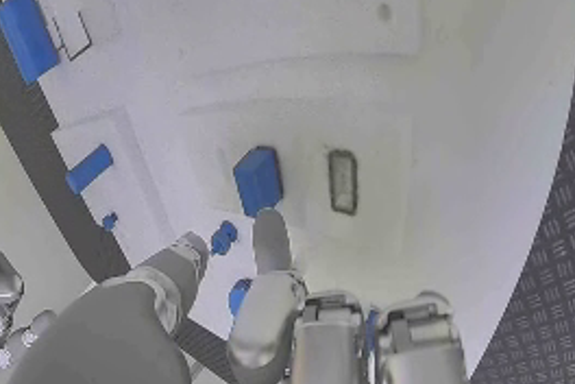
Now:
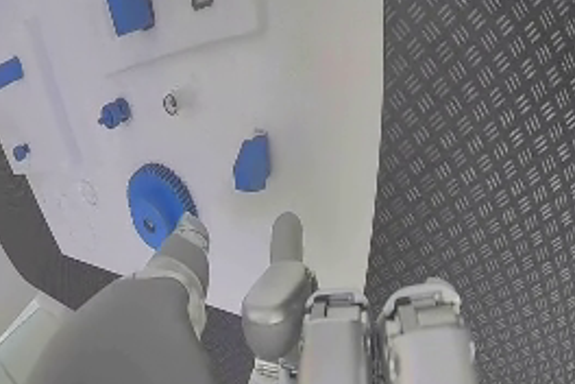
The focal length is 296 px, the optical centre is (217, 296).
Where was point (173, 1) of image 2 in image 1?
[308, 190]
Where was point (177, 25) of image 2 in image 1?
[309, 212]
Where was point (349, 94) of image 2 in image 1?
[466, 324]
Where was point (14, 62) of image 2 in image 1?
[101, 150]
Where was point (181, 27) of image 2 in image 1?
[314, 216]
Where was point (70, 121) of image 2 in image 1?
[167, 214]
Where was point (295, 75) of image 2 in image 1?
[422, 294]
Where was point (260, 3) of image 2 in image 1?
[405, 232]
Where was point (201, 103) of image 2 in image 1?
[322, 272]
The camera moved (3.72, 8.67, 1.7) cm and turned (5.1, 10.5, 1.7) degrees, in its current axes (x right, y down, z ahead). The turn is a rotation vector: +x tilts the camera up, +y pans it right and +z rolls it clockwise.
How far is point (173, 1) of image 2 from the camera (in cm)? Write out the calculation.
Match in image 1: (308, 190)
Lens distortion: too large to triangulate
Depth ~ 11.5 cm
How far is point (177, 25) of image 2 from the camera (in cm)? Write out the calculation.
Match in image 1: (309, 212)
Lens distortion: too large to triangulate
Depth ~ 12.2 cm
